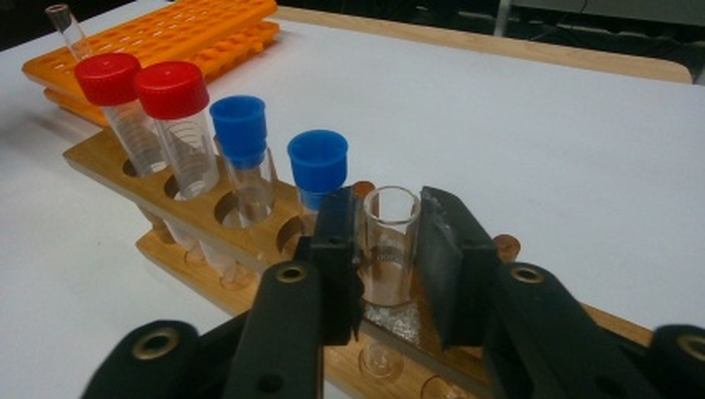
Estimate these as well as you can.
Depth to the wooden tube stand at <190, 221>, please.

13.2 cm

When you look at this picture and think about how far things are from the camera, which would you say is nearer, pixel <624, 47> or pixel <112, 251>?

Pixel <112, 251>

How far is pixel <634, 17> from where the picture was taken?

134.3 cm

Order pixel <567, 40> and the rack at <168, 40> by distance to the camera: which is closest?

The rack at <168, 40>

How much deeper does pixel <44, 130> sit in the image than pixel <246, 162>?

23.4 cm

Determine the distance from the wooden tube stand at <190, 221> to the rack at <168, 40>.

31.0 cm

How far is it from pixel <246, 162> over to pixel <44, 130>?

35.8 cm

